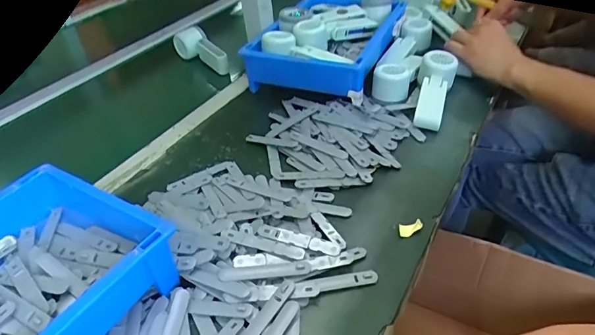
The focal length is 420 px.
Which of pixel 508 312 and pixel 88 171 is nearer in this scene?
pixel 508 312

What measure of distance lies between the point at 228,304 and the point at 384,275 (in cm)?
16.4

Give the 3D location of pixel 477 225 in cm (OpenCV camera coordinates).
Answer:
(41.9, 13.5, 98.2)

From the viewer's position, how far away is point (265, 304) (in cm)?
42.0

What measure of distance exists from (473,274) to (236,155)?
48.2 centimetres

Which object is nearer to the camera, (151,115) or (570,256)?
(570,256)

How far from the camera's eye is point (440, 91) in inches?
25.89

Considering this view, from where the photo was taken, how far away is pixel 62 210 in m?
0.51

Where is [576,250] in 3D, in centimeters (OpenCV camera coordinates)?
(50.8, 15.2, 76.8)

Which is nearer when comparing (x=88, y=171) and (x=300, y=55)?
(x=300, y=55)

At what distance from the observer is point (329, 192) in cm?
54.6

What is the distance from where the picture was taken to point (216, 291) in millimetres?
435

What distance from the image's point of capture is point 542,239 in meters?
0.81

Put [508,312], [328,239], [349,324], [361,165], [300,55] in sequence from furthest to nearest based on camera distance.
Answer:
[508,312], [300,55], [361,165], [328,239], [349,324]

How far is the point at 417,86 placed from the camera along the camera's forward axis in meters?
0.73

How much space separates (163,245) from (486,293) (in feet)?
2.03

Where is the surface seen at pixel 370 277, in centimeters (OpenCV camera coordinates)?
(7.7, 11.5, 44.1)

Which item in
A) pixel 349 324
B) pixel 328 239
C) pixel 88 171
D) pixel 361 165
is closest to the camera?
pixel 349 324

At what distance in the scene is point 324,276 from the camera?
446mm

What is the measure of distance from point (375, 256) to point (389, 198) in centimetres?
9.2

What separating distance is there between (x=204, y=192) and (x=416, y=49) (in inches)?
19.00

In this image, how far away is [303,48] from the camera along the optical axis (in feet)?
2.30

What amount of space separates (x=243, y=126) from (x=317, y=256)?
29.1cm
